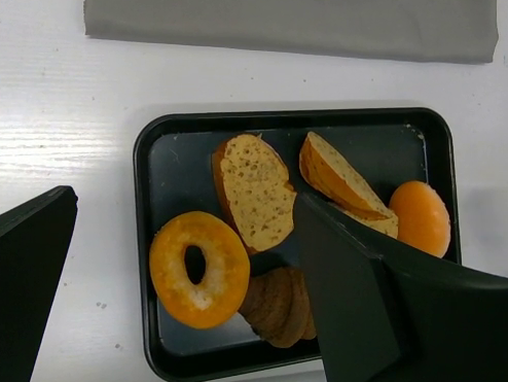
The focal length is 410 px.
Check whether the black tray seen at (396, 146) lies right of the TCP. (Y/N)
Y
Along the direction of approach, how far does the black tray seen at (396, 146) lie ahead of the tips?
20.7 cm
